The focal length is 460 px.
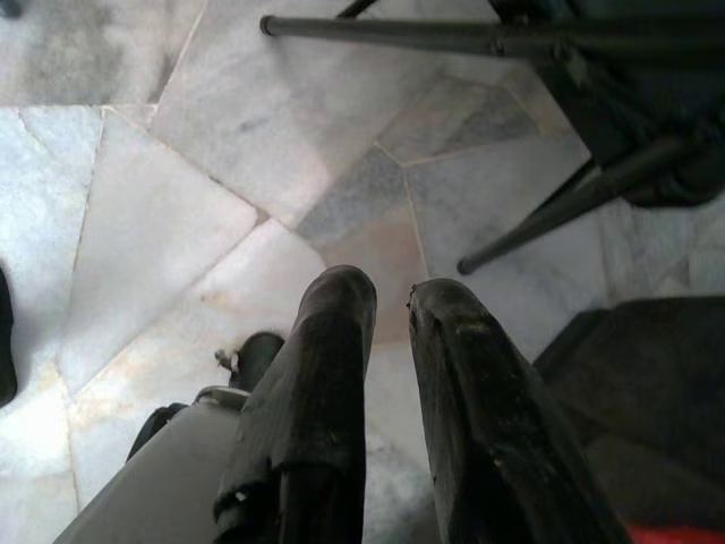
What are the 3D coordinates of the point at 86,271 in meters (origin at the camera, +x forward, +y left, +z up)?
(0.616, 0.367, -0.007)

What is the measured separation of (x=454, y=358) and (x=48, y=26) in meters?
0.73

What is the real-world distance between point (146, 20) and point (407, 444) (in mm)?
703

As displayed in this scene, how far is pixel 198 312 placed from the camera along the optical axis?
25.24 inches

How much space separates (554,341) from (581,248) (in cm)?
15.8

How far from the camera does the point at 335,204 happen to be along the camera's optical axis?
666 mm

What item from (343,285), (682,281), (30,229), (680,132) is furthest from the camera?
(682,281)

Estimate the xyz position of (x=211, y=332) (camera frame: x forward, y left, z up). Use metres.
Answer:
(0.645, 0.207, -0.093)

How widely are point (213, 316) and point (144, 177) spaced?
0.21 m

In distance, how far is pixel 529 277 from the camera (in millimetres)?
720

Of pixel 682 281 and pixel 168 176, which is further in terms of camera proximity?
pixel 682 281

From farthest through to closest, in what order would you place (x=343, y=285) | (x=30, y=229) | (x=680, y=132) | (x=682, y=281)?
(x=682, y=281)
(x=30, y=229)
(x=680, y=132)
(x=343, y=285)

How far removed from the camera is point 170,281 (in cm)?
63.3

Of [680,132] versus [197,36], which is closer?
[680,132]

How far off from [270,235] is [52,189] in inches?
11.37

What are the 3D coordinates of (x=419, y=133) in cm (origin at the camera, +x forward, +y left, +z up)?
(67.3, -9.1, 19.7)

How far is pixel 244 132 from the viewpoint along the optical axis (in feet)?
2.07

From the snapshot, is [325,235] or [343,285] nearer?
[343,285]

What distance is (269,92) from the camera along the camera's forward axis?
2.078 ft

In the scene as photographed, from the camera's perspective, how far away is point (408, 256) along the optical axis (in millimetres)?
687

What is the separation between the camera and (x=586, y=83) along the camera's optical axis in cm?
27.1

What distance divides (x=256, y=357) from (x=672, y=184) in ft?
1.68

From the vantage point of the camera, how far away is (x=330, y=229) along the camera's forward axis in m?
0.67
